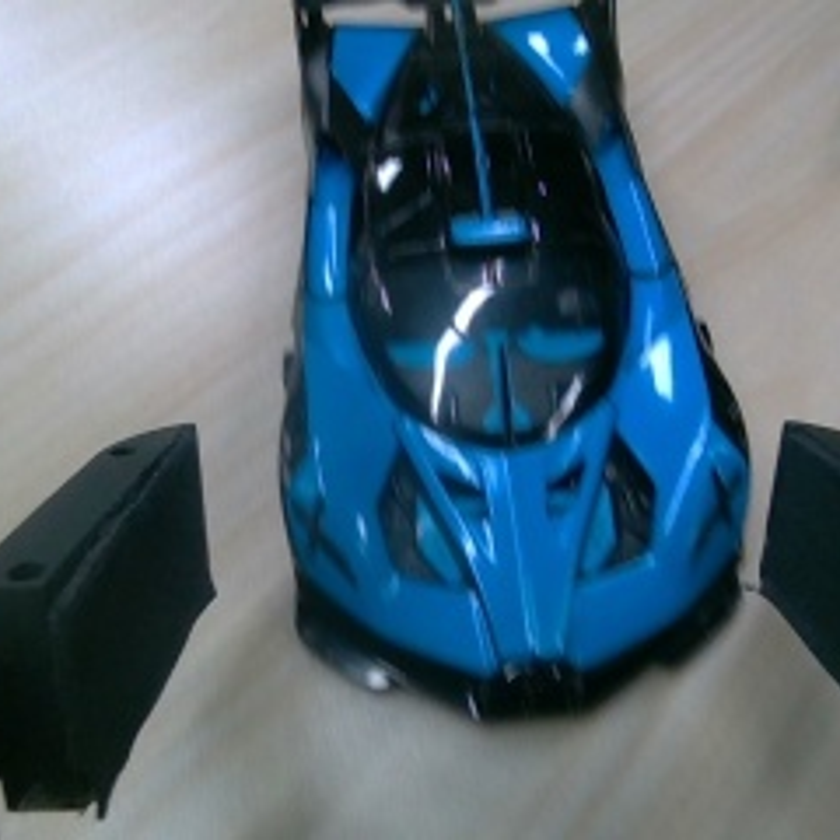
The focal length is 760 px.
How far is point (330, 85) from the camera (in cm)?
14.9
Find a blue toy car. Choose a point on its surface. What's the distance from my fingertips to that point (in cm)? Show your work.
Where the fingertips would meet: pixel (474, 471), depth: about 11.4 cm
Blue toy car: pixel (516, 453), depth: about 10.8 cm
Forward = object depth - fingertip depth = 10.8 - 11.4 = -0.6 cm
Right of the fingertips: about 0.5 cm
Down from the fingertips: about -0.3 cm
Straight-line distance = sqrt(forward^2 + right^2 + down^2) = sqrt((-0.6)^2 + 0.5^2 + (-0.3)^2) = 0.8 cm
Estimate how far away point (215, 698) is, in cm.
11.5
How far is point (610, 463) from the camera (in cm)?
10.7
